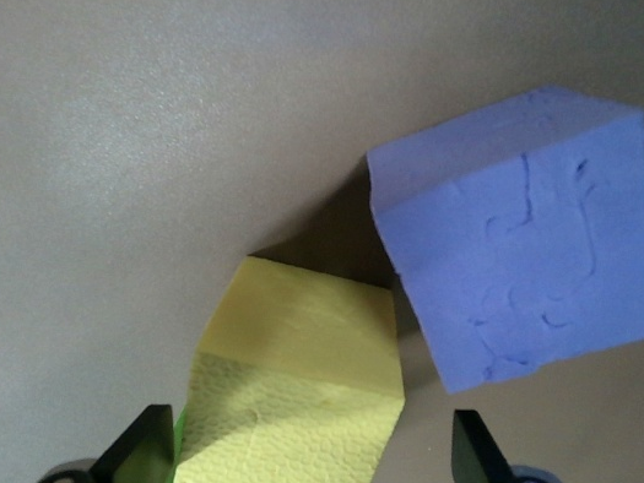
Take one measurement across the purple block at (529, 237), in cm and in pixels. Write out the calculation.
Real size ~ 7.7 cm
Opposite edges: (491, 106), (565, 357)
Size in pixels = sqrt((565 - 491)**2 + (357 - 106)**2) = 262 px
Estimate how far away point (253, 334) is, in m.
0.141
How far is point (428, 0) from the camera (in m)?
0.143
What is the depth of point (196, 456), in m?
0.143
